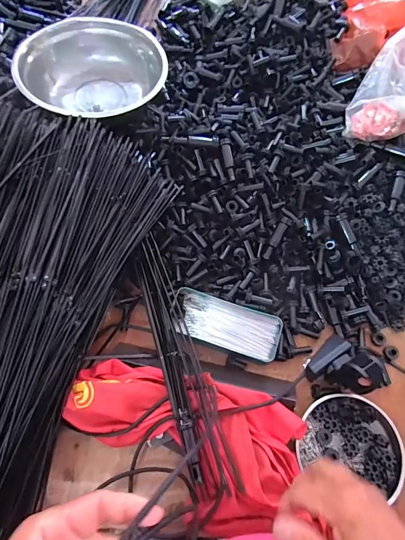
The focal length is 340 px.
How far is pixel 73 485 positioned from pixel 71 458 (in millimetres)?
31

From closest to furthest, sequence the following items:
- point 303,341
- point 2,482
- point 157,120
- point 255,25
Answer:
point 2,482 → point 303,341 → point 157,120 → point 255,25

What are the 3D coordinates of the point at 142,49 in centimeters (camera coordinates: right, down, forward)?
(-9.5, -35.2, 54.4)

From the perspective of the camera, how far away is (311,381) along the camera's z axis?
46.5cm

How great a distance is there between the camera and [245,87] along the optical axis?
0.594 m

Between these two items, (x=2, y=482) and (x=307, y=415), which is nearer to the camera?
(x=2, y=482)

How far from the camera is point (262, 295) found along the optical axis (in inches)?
19.21

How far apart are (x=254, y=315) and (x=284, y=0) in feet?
1.964

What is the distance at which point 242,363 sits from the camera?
47.5cm

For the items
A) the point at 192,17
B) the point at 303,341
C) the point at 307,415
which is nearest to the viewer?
the point at 307,415

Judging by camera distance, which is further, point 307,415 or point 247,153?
point 247,153

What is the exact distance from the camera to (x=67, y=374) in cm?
41.7

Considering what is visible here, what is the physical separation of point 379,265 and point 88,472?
0.484m

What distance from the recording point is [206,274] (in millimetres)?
511

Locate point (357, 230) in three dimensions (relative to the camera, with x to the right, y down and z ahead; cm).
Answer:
(23.1, -5.8, 50.1)

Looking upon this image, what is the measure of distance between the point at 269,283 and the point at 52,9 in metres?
0.752

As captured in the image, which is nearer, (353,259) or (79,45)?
(353,259)

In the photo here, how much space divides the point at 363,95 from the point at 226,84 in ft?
0.751

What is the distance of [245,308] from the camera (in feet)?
1.596

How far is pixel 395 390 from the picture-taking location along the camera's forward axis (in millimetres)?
469

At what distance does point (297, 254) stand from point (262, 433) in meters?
0.246

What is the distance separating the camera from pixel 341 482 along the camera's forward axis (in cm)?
28.5

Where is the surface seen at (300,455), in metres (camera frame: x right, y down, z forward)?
(0.125, 0.236, 0.434)
